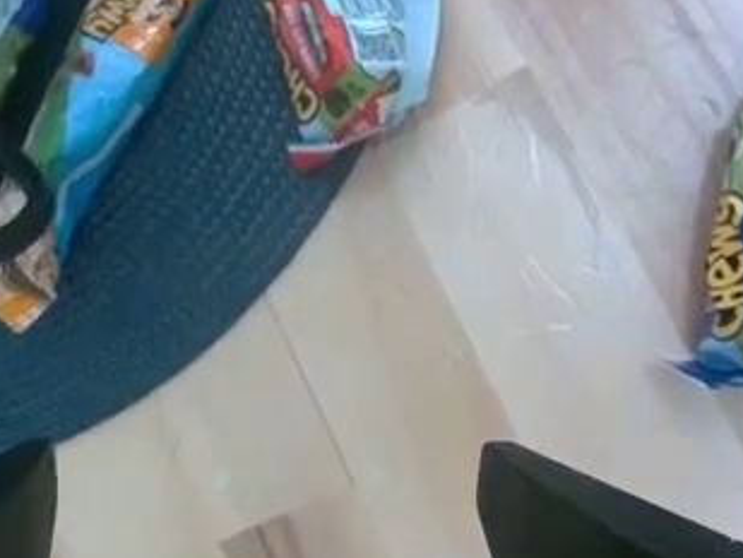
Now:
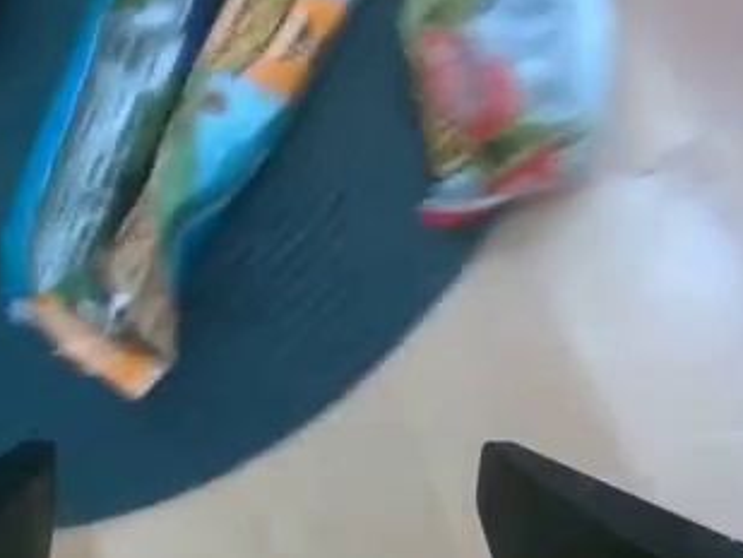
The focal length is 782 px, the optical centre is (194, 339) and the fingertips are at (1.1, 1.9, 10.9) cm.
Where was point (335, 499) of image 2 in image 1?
[227, 414]
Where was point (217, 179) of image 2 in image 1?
[94, 134]
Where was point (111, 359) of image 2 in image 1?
[2, 298]
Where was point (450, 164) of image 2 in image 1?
[304, 113]
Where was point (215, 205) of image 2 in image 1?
[94, 158]
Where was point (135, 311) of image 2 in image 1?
[21, 256]
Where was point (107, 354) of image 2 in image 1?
out of view
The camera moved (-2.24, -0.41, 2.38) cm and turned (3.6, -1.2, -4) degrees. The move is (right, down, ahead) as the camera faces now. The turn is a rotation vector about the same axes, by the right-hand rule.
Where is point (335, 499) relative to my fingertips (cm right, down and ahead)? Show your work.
Same point in image 1: (227, 414)
Lens distortion: small
Without the rotation = (227, 414) rotated by (-3.6, 1.2, 4) degrees = (237, 467)
Parallax in x = 237 - 335 = -98 px
Pixels from centre = 237 - 194 = 43 px
Depth = (focal length · move right - pixels from centre · move ahead) / parallax = (782 · (-2.24) - 43 · 2.38) / (-98) = (-1751.68 - 102.34) / (-98) = -1854.02 / (-98) = 18.9 cm
Right of the camera = (x - centre x) · depth / focal length = (335 - 194) · 18.9 / 782 = 3.4 cm
Down from the camera = (y - centre y) · depth / focal length = (499 - 339) · 18.9 / 782 = 3.9 cm
From the fingertips = (right, down, depth) - fingertips = (3.4, 3.9, 18.9) - (1.1, 1.9, 10.9) = (2.3, 2.0, 8.0) cm
Would the fingertips close on that exact spot? no
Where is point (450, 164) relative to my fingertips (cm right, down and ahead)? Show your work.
Same point in image 1: (304, 113)
Lens distortion: small
Without the rotation = (304, 113) rotated by (-3.6, 1.2, 4) degrees = (333, 173)
Parallax in x = 333 - 450 = -117 px
Pixels from centre = 333 - 194 = 139 px
Depth = (focal length · move right - pixels from centre · move ahead) / parallax = (782 · (-2.24) - 139 · 2.38) / (-117) = (-1751.68 - 330.82) / (-117) = -2082.5 / (-117) = 17.8 cm
Right of the camera = (x - centre x) · depth / focal length = (450 - 194) · 17.8 / 782 = 5.8 cm
Down from the camera = (y - centre y) · depth / focal length = (164 - 339) · 17.8 / 782 = -4.0 cm
From the fingertips = (right, down, depth) - fingertips = (5.8, -4.0, 17.8) - (1.1, 1.9, 10.9) = (4.7, -5.9, 6.9) cm
Would the fingertips close on that exact spot? no
